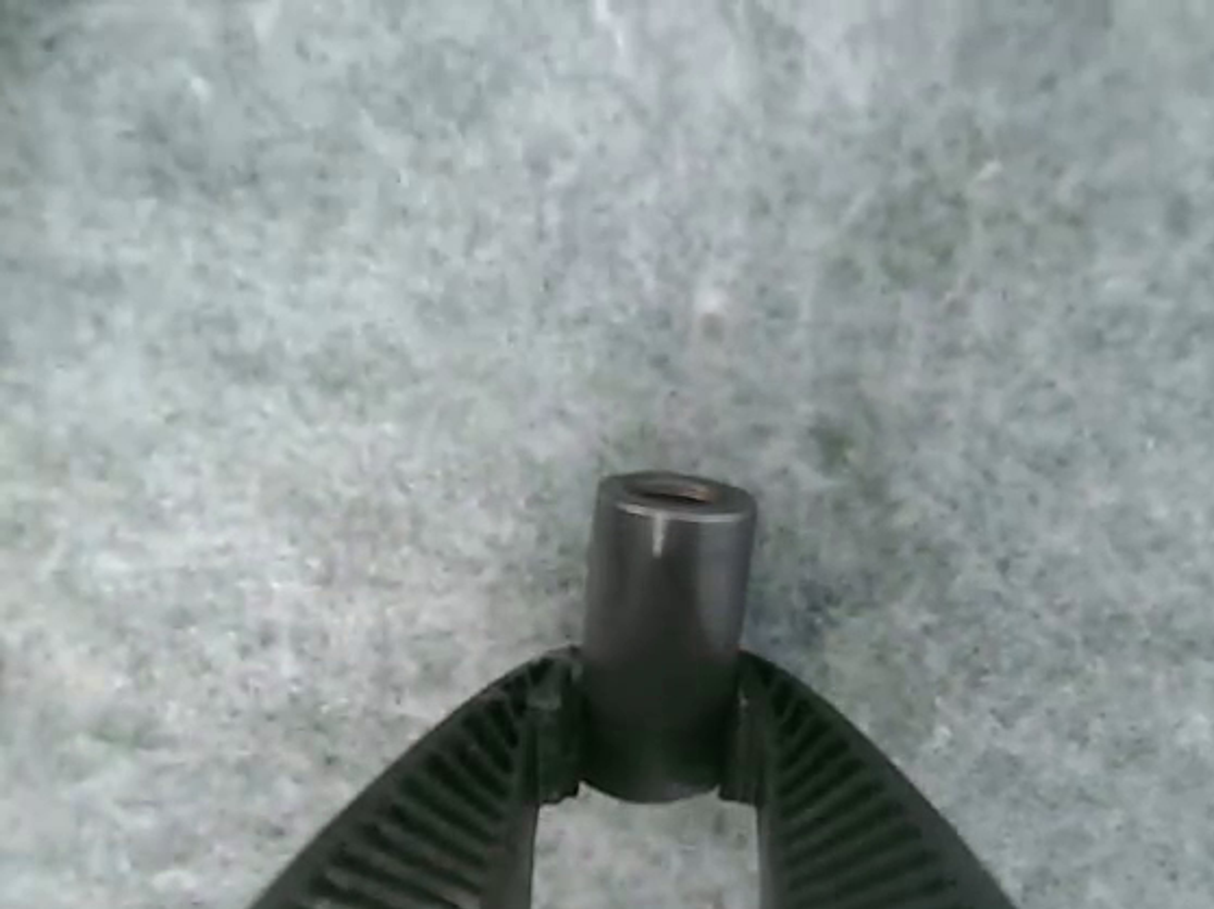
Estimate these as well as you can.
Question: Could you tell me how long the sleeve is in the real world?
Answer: I'd say 1.5in.

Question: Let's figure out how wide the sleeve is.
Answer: Around 0.7in, I'd say.

